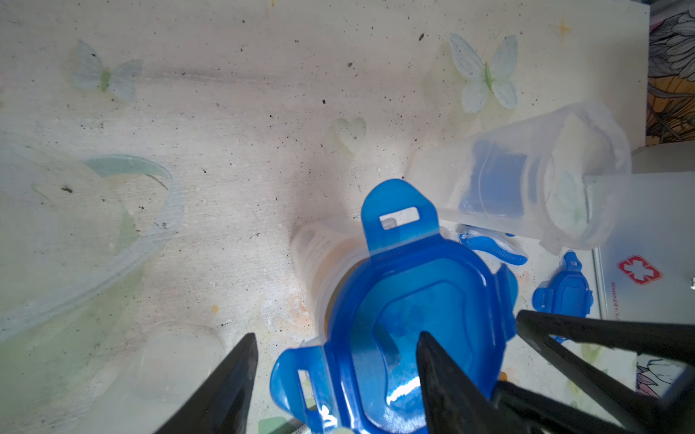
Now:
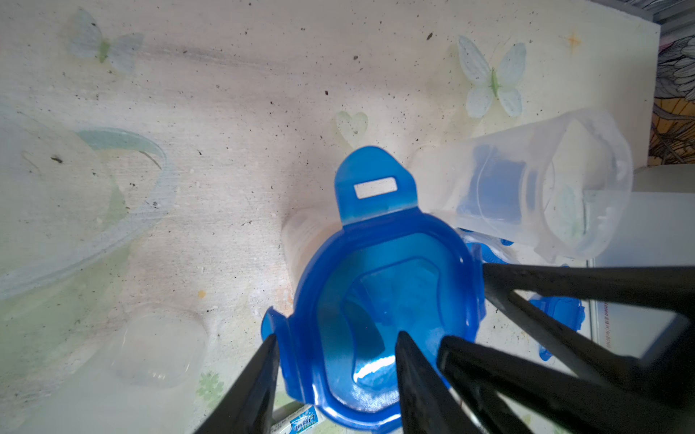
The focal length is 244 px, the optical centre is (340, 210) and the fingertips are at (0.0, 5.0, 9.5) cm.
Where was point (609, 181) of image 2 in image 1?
[608, 167]
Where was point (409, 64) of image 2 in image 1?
[403, 66]
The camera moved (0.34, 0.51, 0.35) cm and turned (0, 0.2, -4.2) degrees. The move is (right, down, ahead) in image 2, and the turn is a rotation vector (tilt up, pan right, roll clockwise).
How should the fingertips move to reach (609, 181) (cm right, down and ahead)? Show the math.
In image 1: (608, 167)
Lens distortion: small
Without the rotation = (608, 167) rotated by (0, -0.2, 4.2) degrees = (609, 187)
Parallax in y = 187 - 181 = 6 px, too small to triangulate
Depth ≈ 15.3 cm
Right of the camera ≈ 17.0 cm
Down from the camera ≈ -1.7 cm
Offset = (right, down, depth) - fingertips = (17.0, -1.7, 15.3) - (0.0, 5.0, 9.5) = (17.0, -6.7, 5.8) cm
Would closing now pinch that exact spot? no
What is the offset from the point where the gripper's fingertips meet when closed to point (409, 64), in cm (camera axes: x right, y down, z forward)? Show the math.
In image 1: (403, 66)
Lens distortion: small
Without the rotation = (403, 66) rotated by (0, -0.2, 4.2) degrees = (412, 71)
Parallax in y = 71 - 64 = 7 px, too small to triangulate
Depth ≈ 25.4 cm
Right of the camera ≈ 7.3 cm
Down from the camera ≈ -14.2 cm
Offset = (right, down, depth) - fingertips = (7.3, -14.2, 25.4) - (0.0, 5.0, 9.5) = (7.3, -19.2, 15.9) cm
Would closing now pinch that exact spot? no
